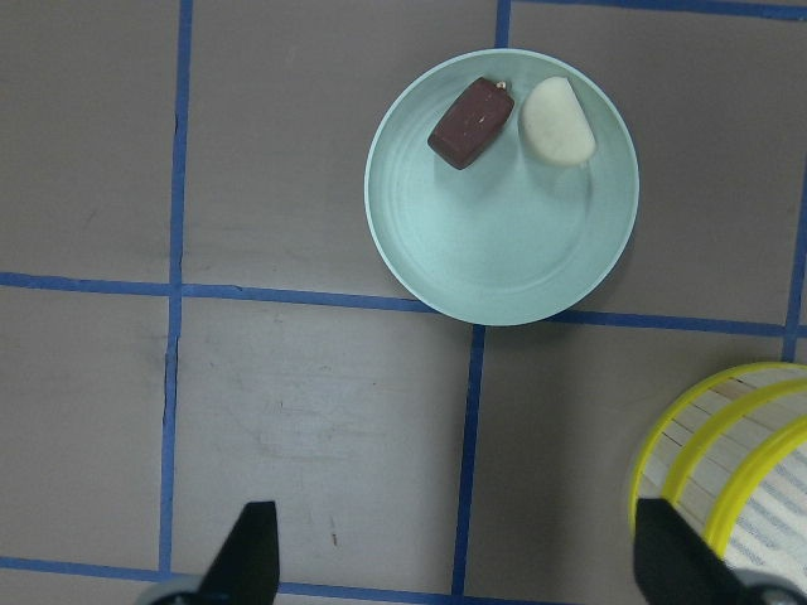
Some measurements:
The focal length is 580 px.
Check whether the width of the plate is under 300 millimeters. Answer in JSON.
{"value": true}
